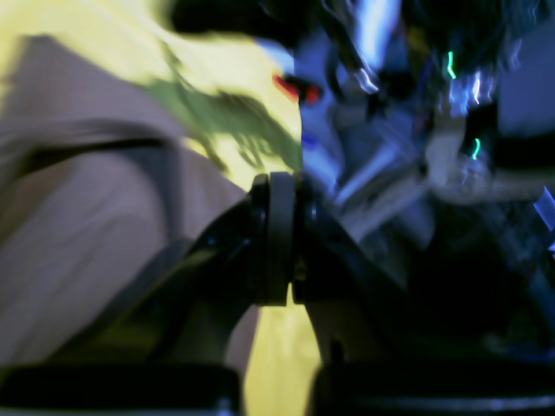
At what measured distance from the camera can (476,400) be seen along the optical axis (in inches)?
1.52

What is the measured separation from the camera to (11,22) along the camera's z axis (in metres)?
0.212

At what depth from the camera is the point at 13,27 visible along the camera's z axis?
212mm

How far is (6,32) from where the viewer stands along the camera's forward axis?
0.206m

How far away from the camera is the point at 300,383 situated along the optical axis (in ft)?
0.838

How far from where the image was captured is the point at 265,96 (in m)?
0.475
